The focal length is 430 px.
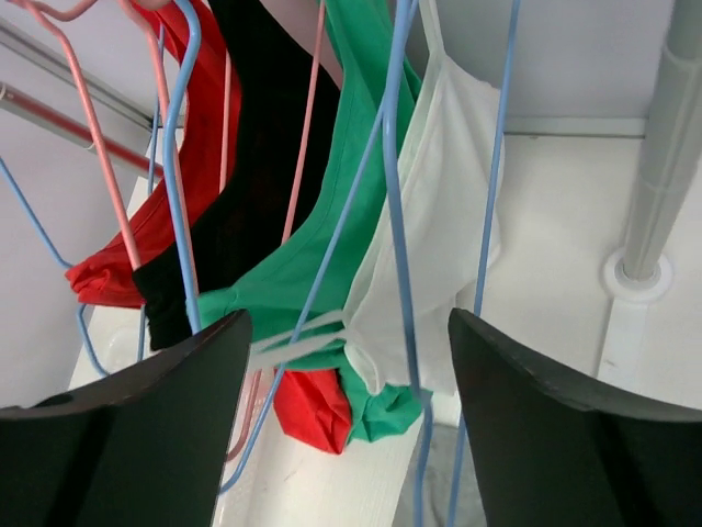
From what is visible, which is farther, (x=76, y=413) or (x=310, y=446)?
(x=310, y=446)

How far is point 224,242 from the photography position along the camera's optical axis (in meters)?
0.282

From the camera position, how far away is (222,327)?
122 millimetres

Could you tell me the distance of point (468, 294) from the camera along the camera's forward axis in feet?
1.620

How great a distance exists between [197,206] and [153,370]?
303 mm

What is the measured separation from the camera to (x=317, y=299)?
0.277m

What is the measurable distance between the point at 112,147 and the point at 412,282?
357 millimetres

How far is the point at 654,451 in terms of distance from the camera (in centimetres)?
4.9

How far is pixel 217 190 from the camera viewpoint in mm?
393

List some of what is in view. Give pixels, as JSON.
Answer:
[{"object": "blue hanger", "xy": [495, 165]}]

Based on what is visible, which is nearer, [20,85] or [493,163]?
[493,163]

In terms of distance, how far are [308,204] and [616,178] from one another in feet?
1.105

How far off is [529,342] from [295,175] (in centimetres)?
30.3

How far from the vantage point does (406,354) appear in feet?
1.140

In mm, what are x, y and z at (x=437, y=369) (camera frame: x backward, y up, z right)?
(-416, -98, 83)

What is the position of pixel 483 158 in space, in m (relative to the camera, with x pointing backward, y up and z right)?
(-0.374, 0.097, 0.115)

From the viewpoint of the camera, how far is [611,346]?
1.332 ft

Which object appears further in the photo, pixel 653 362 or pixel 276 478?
pixel 276 478
